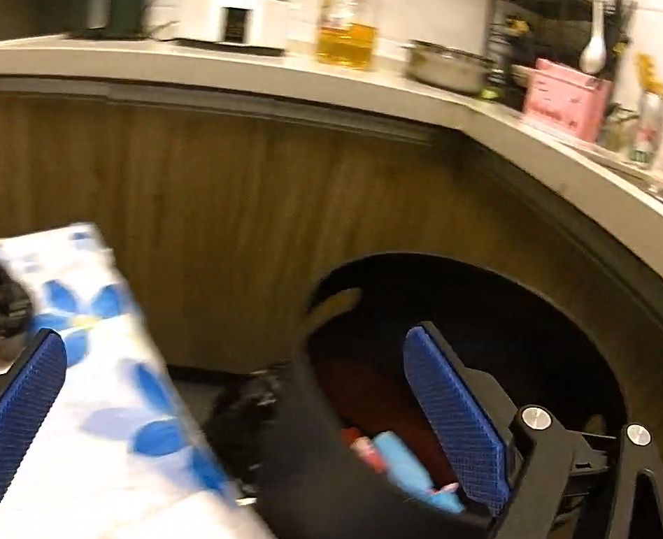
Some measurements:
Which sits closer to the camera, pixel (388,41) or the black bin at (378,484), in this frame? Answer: The black bin at (378,484)
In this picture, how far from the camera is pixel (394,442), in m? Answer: 0.357 meters
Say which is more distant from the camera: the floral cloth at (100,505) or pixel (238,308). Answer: Pixel (238,308)
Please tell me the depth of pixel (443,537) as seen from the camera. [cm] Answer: 14.2 centimeters
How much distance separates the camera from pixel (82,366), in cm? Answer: 24.6 centimeters
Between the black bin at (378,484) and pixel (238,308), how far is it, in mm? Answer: 760 millimeters
